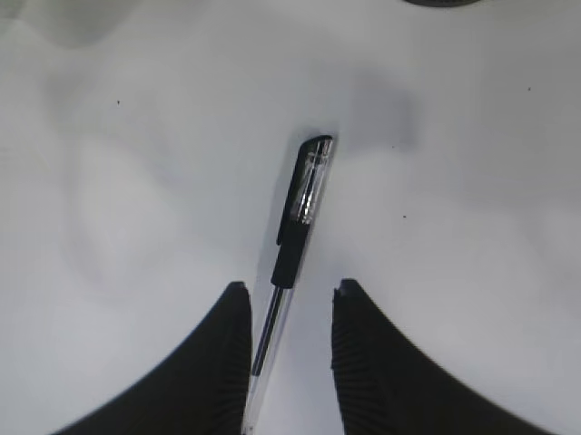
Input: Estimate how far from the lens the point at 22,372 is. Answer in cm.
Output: 22.5
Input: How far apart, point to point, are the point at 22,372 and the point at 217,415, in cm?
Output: 20.3
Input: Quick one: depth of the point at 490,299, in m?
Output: 0.195
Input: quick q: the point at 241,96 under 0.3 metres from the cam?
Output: yes
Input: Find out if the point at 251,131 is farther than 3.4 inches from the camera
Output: yes
